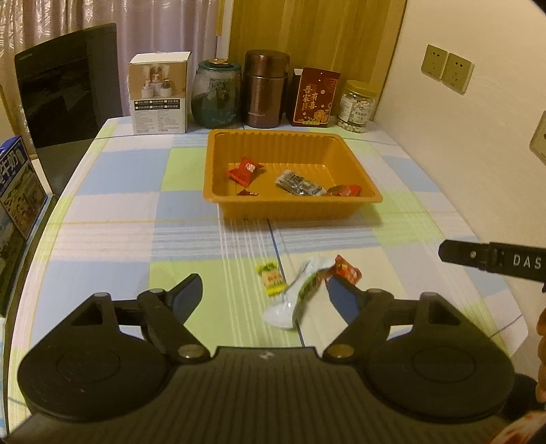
how much behind the white box located at (160, 92) is the nut jar located at (357, 106)
Answer: 6.1 inches
Tell me the distance between the camera and the red box located at (314, 97).
Answer: 23.8 inches
So which is further, the red candy located at (245, 170) or the brown canister located at (264, 88)?
Answer: the brown canister
